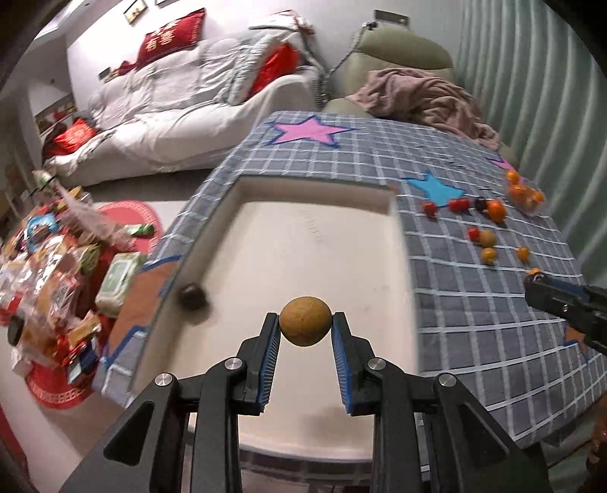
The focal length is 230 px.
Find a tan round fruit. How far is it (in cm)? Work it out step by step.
Location: (304, 321)
Edges: (284, 336), (327, 304)
Apparent size = √((327 - 284)² + (336 - 304)²) = 54 px
Actual size ≈ 2.6 cm
Depth = focal length · actual size / apparent size = 230 · 2.6 / 54 = 11.1 cm
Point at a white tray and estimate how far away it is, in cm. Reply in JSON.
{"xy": [315, 226], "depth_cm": 27.1}
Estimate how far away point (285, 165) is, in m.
0.377
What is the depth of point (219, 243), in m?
0.251
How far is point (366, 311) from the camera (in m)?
0.202
